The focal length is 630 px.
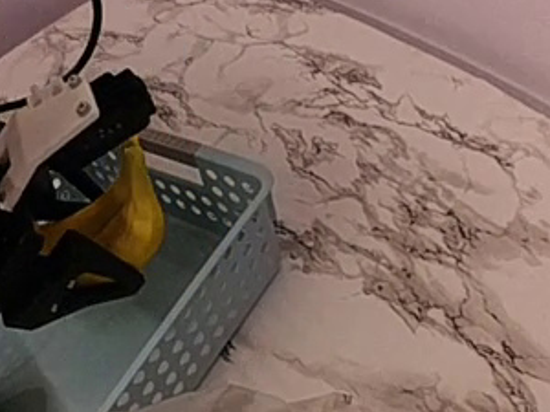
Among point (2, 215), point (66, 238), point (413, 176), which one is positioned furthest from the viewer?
point (413, 176)

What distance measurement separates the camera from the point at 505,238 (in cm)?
42.0

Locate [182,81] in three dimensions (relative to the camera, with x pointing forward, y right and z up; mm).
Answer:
(613, -91, 124)

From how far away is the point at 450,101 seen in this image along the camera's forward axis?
1.706ft

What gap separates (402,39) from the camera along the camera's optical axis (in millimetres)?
612

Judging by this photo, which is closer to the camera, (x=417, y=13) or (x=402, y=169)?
(x=402, y=169)

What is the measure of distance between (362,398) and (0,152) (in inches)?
9.91

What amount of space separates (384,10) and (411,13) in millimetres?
40

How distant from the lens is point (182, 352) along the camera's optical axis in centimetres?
35.7

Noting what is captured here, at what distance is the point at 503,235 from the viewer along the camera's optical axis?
0.42 metres

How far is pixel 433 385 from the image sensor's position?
0.36m

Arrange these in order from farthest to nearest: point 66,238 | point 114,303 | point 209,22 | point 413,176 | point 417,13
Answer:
point 209,22, point 417,13, point 413,176, point 114,303, point 66,238

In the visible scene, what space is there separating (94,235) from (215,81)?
281 millimetres

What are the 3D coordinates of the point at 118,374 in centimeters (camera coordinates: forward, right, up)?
(40.4, -10.5, -11.2)

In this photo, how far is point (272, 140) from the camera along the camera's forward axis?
0.53m

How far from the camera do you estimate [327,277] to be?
0.43 metres

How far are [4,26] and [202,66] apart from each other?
0.37 meters

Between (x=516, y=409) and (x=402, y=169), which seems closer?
(x=516, y=409)

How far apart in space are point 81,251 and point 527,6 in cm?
39.1

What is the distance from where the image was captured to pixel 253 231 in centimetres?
38.3

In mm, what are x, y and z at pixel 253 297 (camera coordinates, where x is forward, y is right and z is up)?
(415, -14, -61)

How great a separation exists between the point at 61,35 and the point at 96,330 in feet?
1.50

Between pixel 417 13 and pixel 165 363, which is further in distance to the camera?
pixel 417 13
